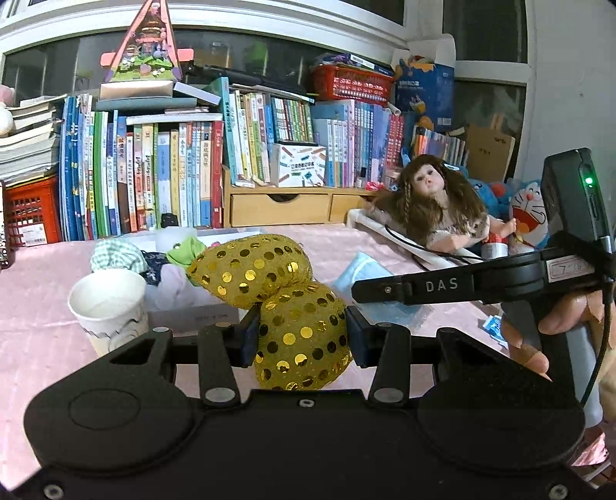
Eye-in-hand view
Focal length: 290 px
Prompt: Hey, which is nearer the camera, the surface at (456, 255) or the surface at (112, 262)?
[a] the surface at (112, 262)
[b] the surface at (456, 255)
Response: [a]

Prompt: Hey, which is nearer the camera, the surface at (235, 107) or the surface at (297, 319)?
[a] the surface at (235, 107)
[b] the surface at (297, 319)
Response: [b]

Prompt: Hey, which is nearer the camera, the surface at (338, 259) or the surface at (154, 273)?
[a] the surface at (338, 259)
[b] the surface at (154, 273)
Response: [b]

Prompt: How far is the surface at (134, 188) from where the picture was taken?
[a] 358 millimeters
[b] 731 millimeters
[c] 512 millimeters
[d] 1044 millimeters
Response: [c]

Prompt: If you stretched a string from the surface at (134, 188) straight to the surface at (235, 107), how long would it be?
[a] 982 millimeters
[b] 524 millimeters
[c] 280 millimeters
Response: [c]

